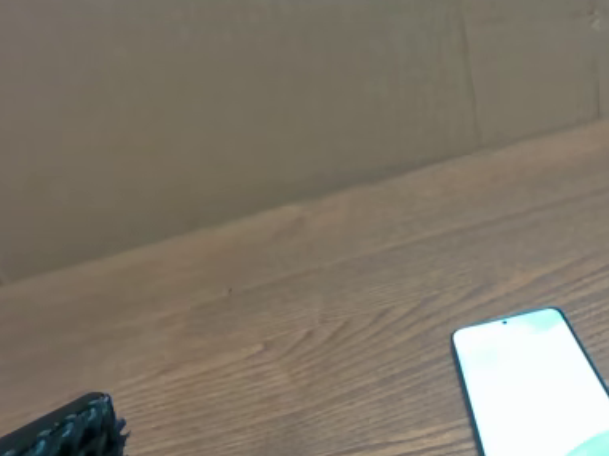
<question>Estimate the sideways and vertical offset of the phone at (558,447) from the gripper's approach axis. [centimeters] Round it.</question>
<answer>Right by 9 cm / down by 14 cm.</answer>
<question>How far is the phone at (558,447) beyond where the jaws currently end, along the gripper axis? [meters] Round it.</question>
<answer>0.12 m.</answer>
